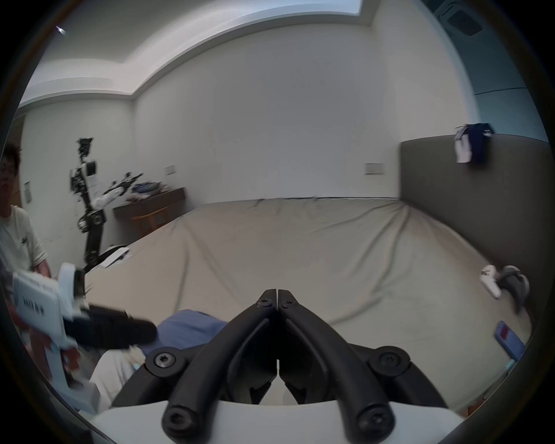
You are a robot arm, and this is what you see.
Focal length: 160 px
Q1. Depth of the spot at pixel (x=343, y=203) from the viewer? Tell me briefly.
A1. The depth of the spot at pixel (x=343, y=203) is 1.14m.

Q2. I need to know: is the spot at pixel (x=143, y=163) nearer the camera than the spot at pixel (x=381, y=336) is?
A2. nope

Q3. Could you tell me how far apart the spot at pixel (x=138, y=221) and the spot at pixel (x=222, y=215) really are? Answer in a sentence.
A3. The actual distance between the spot at pixel (x=138, y=221) and the spot at pixel (x=222, y=215) is close to 1.03m.

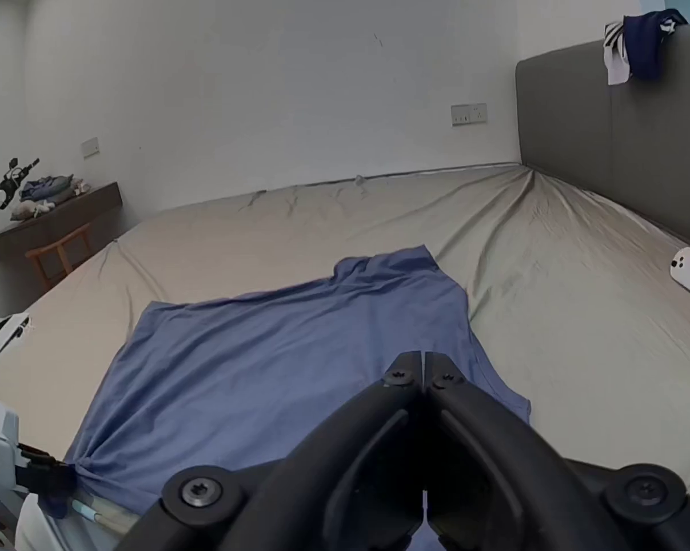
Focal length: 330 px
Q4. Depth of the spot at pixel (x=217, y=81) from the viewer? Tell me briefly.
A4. The depth of the spot at pixel (x=217, y=81) is 1.33m.

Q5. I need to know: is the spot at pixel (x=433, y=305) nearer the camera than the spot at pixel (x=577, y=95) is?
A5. yep

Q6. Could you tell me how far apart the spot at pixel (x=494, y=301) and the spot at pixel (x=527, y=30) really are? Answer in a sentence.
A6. The actual distance between the spot at pixel (x=494, y=301) and the spot at pixel (x=527, y=30) is close to 1.32m.

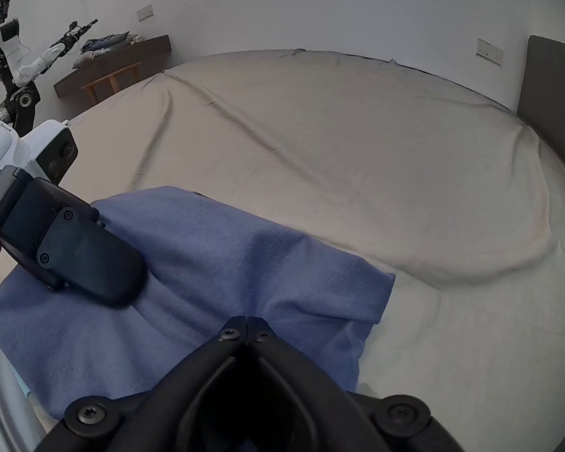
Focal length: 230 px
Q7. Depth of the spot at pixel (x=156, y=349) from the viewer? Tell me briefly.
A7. The depth of the spot at pixel (x=156, y=349) is 0.10m.

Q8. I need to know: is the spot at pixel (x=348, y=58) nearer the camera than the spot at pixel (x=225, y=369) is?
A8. nope

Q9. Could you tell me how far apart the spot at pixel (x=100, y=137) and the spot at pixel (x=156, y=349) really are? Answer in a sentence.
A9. The actual distance between the spot at pixel (x=100, y=137) and the spot at pixel (x=156, y=349) is close to 0.49m.

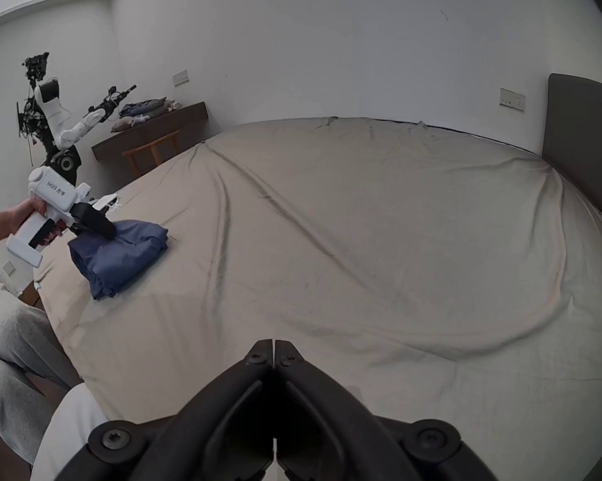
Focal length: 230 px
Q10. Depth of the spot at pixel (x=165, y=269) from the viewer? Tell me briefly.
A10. The depth of the spot at pixel (x=165, y=269) is 0.35m.

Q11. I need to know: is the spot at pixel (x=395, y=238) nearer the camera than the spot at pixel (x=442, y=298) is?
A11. nope

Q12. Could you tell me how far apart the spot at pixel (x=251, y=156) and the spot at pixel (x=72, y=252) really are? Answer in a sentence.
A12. The actual distance between the spot at pixel (x=251, y=156) and the spot at pixel (x=72, y=252) is close to 0.64m.

